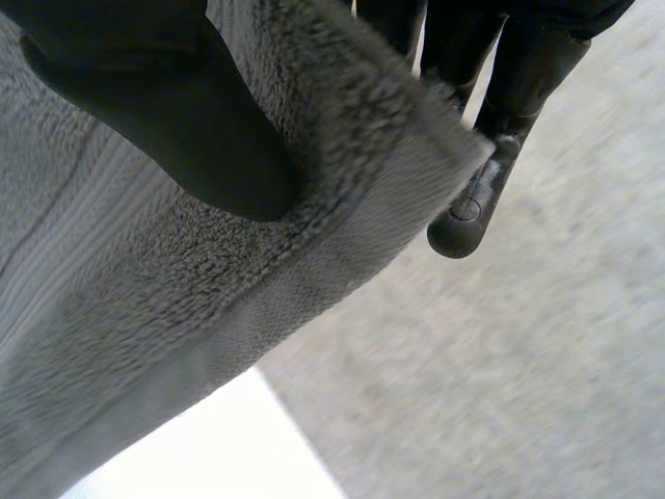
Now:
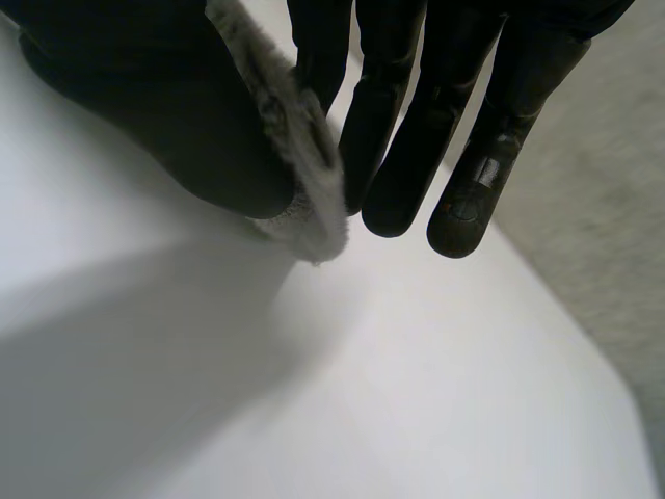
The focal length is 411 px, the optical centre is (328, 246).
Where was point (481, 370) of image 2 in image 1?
out of view
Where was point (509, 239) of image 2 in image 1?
[295, 422]
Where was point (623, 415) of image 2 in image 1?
out of view
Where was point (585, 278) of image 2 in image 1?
[354, 460]
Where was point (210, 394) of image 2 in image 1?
out of view
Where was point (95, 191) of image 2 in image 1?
out of view
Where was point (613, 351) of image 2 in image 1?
out of view
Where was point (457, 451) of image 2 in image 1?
out of view
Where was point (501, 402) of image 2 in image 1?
out of view
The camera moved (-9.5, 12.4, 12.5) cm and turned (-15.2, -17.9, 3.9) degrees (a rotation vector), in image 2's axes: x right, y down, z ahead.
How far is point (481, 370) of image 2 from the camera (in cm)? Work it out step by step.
Match in image 1: out of view, so can't triangulate
Depth ≈ 33.4 cm
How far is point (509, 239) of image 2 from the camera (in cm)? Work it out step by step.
Match in image 1: (295, 422)
Lens distortion: small
Corrected for the turn = (295, 422) rotated by (15.2, 17.9, -3.9) degrees = (432, 303)
Shift in x = 432 - 509 = -77 px
Pixels from centre = 432 - 328 = 104 px
Depth = (focal length * move right - pixels from centre * move ahead) / shift = (411 * (-9.5) - 104 * 12.5) / (-77) = (-3904.5 - 1300) / (-77) = -5204.5 / (-77) = 67.6 cm
